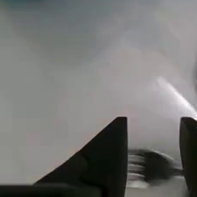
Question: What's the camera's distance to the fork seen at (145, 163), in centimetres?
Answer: Approx. 18.1 cm

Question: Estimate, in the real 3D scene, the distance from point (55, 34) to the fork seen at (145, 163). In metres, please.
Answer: Approx. 0.112 m

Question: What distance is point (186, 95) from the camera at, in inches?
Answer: Approx. 7.2 in

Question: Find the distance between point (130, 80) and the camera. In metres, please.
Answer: Approx. 0.193 m

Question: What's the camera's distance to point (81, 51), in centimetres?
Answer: Approx. 20.5 cm

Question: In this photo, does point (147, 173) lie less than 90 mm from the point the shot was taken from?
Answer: No

